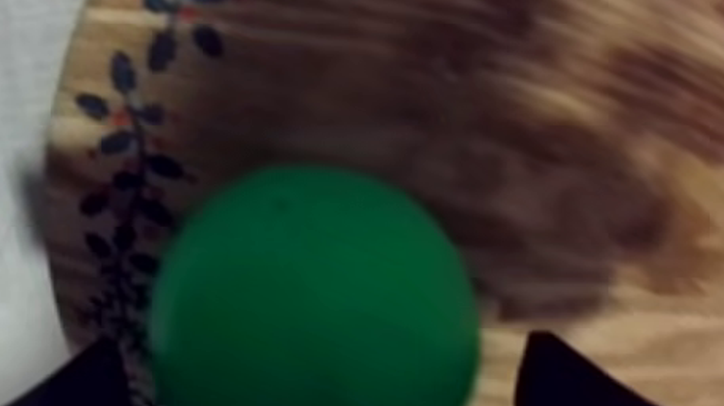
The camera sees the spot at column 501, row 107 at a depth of 0.131 meters.
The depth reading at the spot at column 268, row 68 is 0.123 meters.
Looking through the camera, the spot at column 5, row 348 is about 0.154 meters away.
